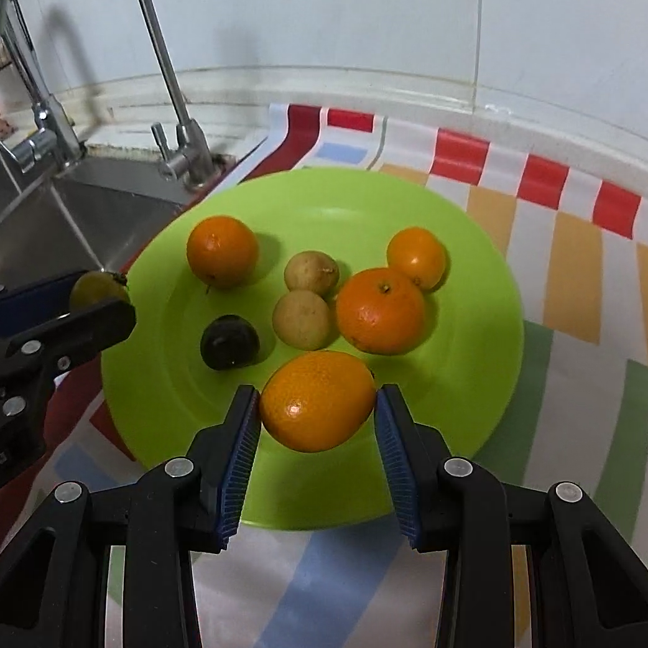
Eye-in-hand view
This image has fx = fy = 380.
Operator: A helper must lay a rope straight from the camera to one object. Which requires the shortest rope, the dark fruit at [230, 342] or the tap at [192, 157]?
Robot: the dark fruit
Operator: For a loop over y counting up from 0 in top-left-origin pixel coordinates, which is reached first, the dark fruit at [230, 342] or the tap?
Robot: the tap
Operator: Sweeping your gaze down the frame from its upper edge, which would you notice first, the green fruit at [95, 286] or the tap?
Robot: the tap
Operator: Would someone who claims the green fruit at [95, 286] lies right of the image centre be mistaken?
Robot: yes
